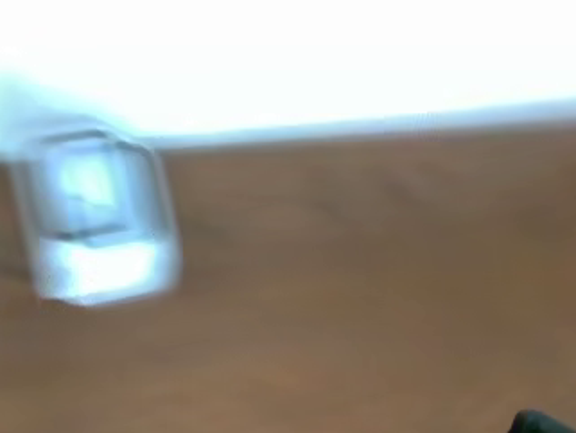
### Guess how far pixel column 97, row 22 is from the lens.
a: 64.2 cm
b: 29.4 cm
c: 43.4 cm
d: 19.9 cm
c

### Could you estimate how far pixel column 557, row 42 is from the camera?
a: 40.9 cm
b: 23.8 cm
c: 70.2 cm
d: 120.4 cm
c

### Please give distance of pixel column 67, row 110 from pixel column 164, row 221.
a: 23.5 cm
b: 13.8 cm
b

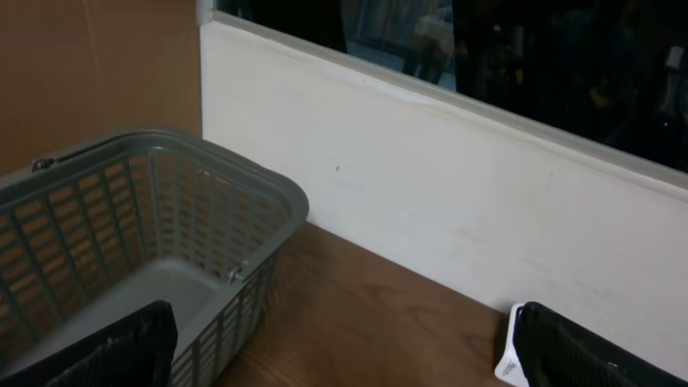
### Guess how far pixel column 298, row 58 is from the lens.
a: 112.4 cm
b: 65.7 cm
b

### Could you estimate how far pixel column 31, row 302 is from the camera?
a: 178.5 cm
b: 113.1 cm
c: 71.7 cm
d: 45.4 cm
d

### Please give distance of pixel column 298, row 58 from pixel column 630, row 18.
a: 7.3 cm
b: 50.7 cm
c: 26.6 cm
d: 13.9 cm
b

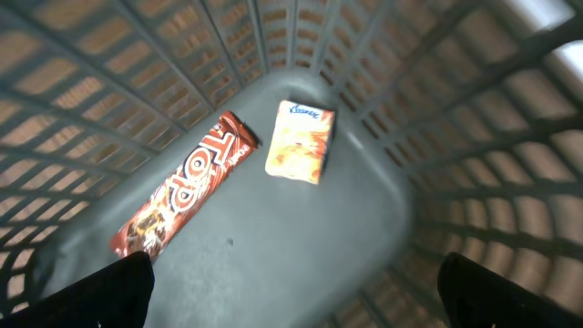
### Guess how far pixel column 274, row 222 is from the lens.
a: 60.6 cm
b: 15.0 cm
c: 30.1 cm
c

### Could you estimate how far pixel column 117, row 39 is from the camera?
a: 16.1 cm
b: 25.5 cm
c: 10.1 cm
a

### Please give distance of pixel column 332, row 78 from pixel column 173, row 23.
a: 30.7 cm
b: 8.1 cm
c: 4.2 cm
d: 15.8 cm
d

